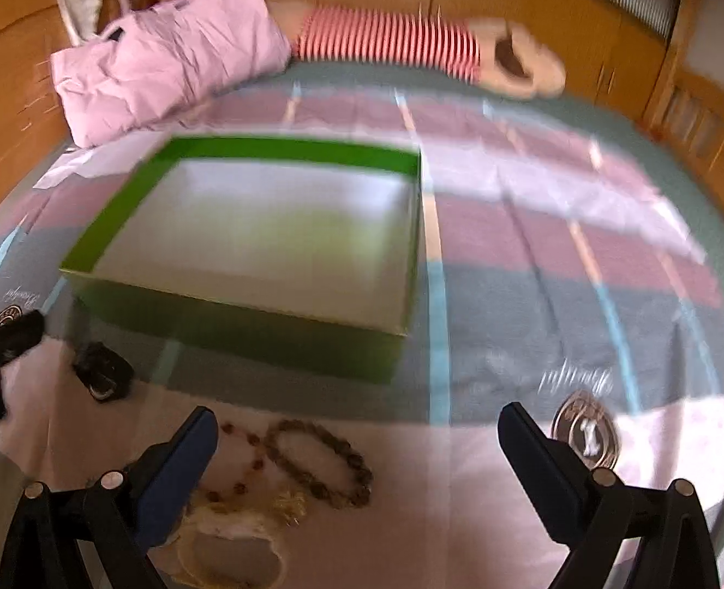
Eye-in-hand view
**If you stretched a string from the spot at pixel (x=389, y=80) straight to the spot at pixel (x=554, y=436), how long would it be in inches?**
Roughly 29.4 inches.

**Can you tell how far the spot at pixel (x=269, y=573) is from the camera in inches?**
Roughly 5.6 inches.

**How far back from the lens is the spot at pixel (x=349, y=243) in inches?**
Roughly 12.1 inches.

